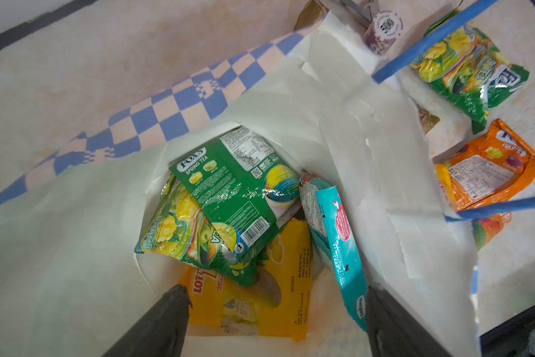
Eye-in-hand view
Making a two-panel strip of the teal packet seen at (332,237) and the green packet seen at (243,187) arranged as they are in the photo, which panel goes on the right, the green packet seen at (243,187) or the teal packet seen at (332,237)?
the teal packet
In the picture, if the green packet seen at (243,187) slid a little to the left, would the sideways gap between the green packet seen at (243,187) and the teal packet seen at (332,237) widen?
yes
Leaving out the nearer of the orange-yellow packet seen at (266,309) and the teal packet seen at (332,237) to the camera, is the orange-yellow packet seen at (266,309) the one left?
yes
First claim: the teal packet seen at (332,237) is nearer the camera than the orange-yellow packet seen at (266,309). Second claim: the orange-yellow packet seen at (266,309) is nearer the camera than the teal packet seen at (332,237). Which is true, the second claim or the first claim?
the first claim
